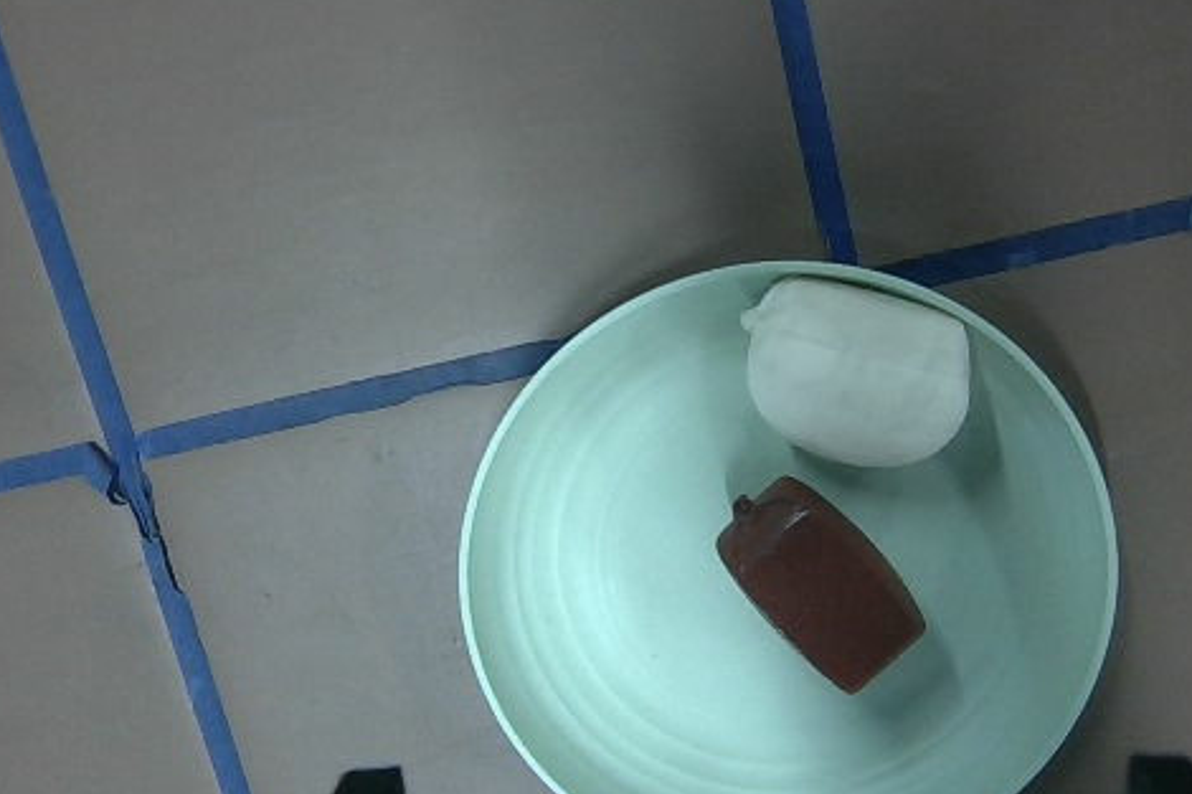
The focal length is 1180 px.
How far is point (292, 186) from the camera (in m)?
0.364
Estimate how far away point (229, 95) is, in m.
0.359
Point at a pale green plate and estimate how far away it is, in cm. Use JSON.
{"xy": [673, 719], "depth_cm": 38.9}
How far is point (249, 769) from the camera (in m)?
0.405
